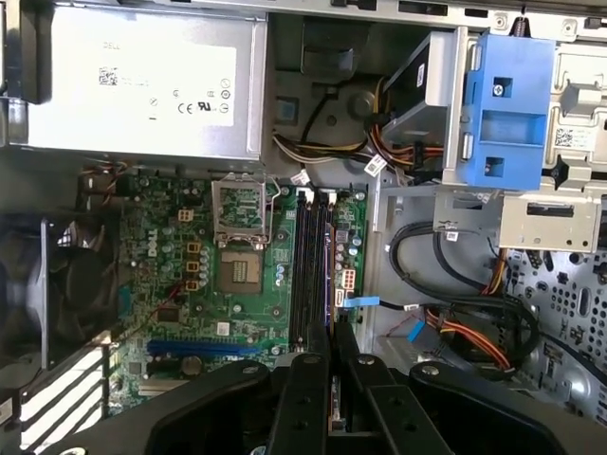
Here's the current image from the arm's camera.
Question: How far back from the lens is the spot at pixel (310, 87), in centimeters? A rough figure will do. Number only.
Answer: 35

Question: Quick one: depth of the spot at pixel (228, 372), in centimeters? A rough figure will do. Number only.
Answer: 11

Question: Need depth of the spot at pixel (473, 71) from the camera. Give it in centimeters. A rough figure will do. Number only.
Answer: 21

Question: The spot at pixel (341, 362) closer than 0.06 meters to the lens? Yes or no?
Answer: No

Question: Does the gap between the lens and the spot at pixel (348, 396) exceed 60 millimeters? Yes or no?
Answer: Yes

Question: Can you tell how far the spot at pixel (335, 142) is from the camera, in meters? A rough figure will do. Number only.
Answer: 0.36

